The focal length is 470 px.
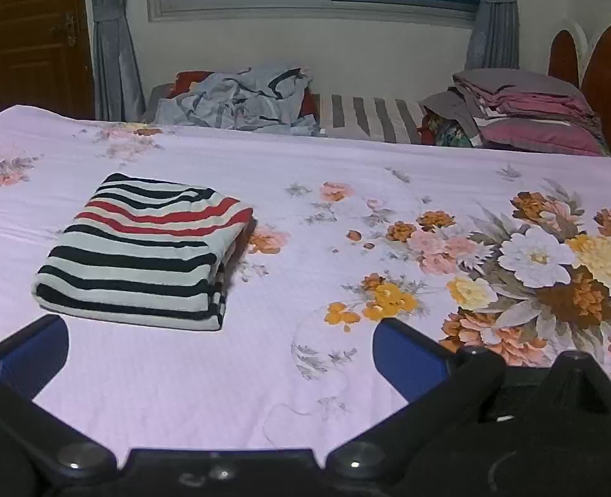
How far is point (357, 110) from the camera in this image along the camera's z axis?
6.681 ft

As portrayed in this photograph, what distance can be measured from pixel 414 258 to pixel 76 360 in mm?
437

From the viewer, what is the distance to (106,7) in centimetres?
192.0

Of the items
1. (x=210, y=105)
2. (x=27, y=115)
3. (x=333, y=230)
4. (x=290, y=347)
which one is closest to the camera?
(x=290, y=347)

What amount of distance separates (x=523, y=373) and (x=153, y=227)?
0.563 meters

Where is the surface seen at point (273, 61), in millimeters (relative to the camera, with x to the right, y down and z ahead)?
(-137, -908, 2168)

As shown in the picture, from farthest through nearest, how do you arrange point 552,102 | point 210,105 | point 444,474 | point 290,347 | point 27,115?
point 210,105 → point 552,102 → point 27,115 → point 290,347 → point 444,474

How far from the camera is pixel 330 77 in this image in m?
2.197

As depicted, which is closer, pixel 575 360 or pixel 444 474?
pixel 444 474

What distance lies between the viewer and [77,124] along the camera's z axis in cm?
94.6

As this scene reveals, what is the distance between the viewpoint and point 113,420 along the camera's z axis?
381 mm

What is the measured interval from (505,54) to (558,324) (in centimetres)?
194.4

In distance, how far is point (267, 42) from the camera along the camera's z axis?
2.135 m

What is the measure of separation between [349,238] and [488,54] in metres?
1.846

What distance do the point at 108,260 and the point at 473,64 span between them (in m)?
2.094

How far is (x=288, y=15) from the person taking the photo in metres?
2.063

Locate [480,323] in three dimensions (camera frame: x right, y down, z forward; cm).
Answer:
(20.7, 8.8, 52.1)

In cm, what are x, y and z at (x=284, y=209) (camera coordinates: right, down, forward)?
(-3.1, -6.0, 71.7)

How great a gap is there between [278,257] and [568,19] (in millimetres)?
2010

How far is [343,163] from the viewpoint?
0.853 metres

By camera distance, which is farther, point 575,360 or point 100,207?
point 100,207

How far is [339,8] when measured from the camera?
2042mm

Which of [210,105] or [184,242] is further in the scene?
[210,105]
